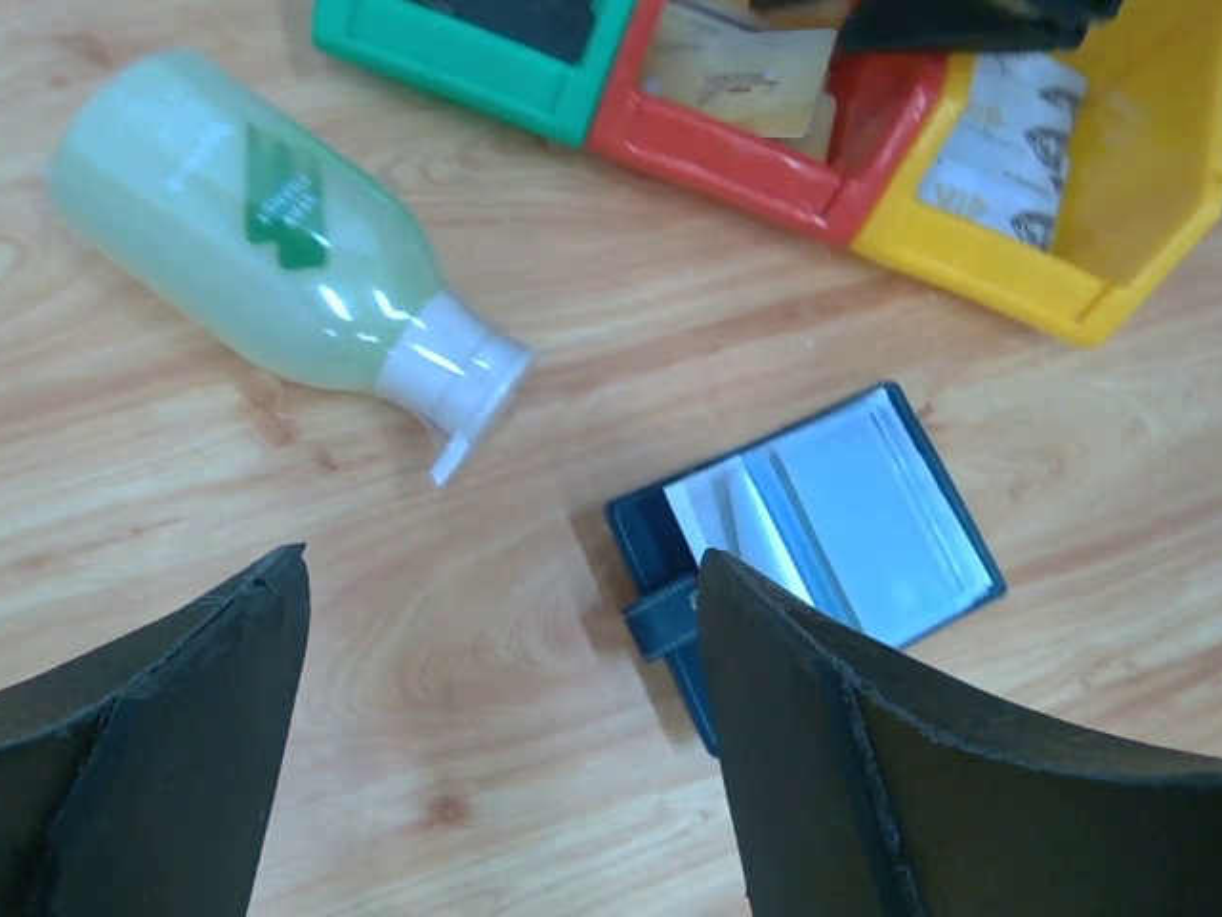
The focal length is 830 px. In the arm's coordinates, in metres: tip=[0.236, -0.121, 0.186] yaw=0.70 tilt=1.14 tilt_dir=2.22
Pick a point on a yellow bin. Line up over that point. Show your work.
Yellow bin: at (1144, 201)
Going straight down, the gripper lands at: (450, 621)
Error right in the picture: about 0.289 m
Error up in the picture: about 0.177 m
Picture right, in the arm's axes = (cos(yaw), sin(yaw)) = (cos(0.70), sin(0.70)) = (0.765, 0.644)
Picture up, in the arm's axes = (-sin(yaw), cos(yaw)) = (-0.644, 0.765)
Move = error right * picture right + error up * picture up = 0.289 * (0.765, 0.644) + 0.177 * (-0.644, 0.765) = (0.107, 0.322) m
New position = tip + move = (0.236, -0.121) + (0.107, 0.322) = (0.343, 0.201) m
Distance to move = sqrt(0.107^2 + 0.322^2) = 0.339 m
Lined up before the move (within 0.02 m)? 0.339 >= 0.02, so no
